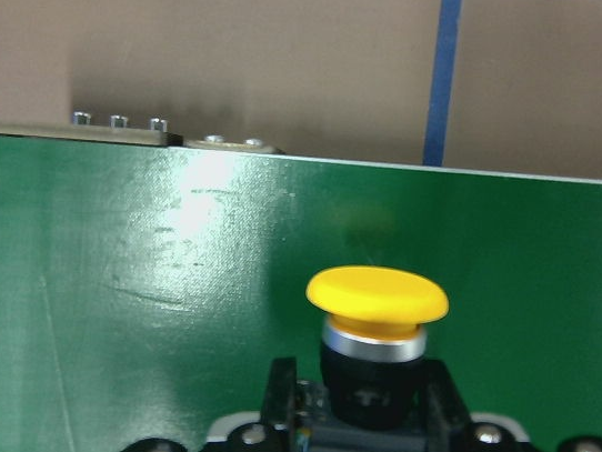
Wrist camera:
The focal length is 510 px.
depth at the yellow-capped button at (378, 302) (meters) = 0.139
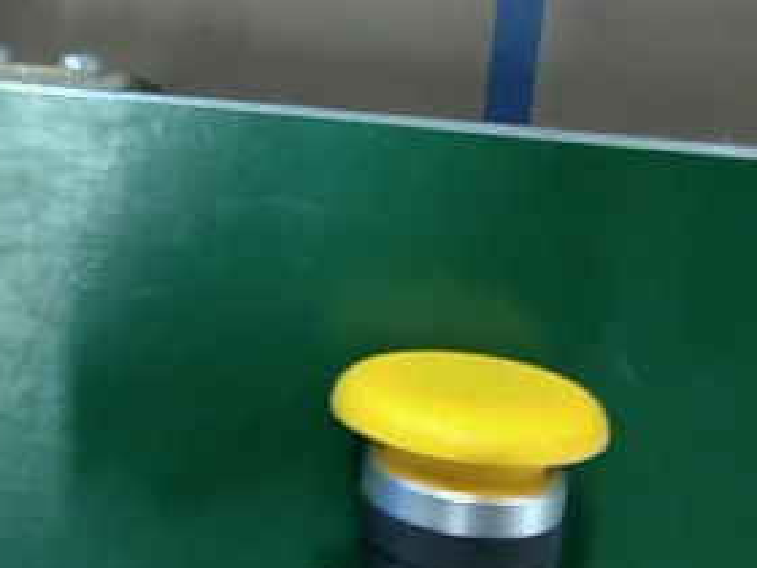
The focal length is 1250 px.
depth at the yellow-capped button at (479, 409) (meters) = 0.189
